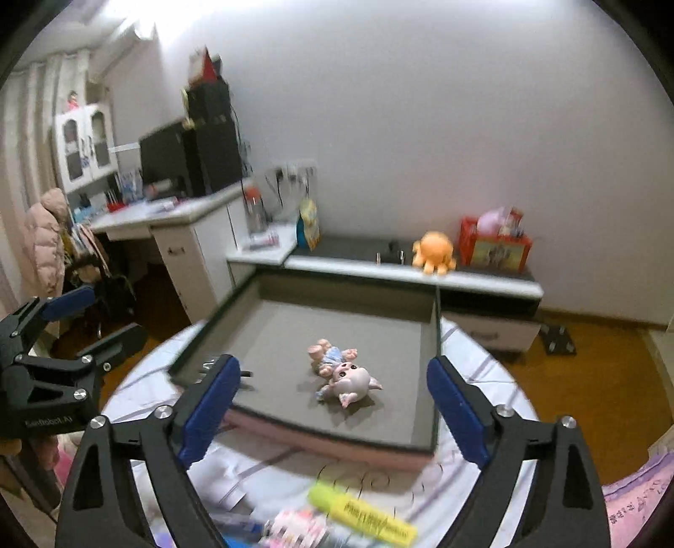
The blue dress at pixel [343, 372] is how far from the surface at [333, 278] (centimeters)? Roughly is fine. That's roughly 16 cm.
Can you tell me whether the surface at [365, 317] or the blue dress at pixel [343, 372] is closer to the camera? The blue dress at pixel [343, 372] is closest.
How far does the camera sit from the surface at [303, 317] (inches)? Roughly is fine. 15 in.
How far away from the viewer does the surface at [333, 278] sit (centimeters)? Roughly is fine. Approximately 38 cm.
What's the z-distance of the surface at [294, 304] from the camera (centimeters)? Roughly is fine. Roughly 41 cm.
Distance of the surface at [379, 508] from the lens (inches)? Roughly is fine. It's 7 in away.
